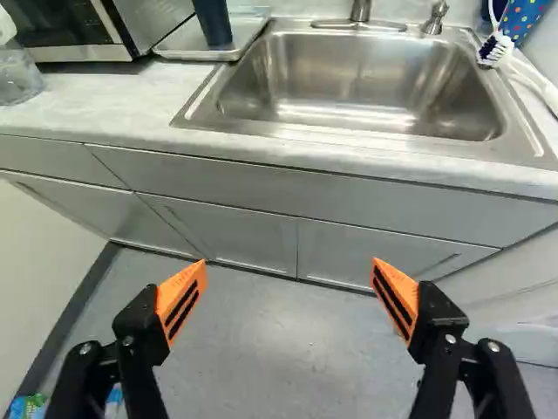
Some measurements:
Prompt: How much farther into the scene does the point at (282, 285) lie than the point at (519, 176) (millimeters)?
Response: 747 millimetres

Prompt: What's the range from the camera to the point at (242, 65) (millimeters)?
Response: 500 millimetres

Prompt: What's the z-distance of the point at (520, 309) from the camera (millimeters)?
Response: 397 millimetres

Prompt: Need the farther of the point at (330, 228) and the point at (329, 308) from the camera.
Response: the point at (329, 308)

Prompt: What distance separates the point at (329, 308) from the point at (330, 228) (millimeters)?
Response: 623 millimetres

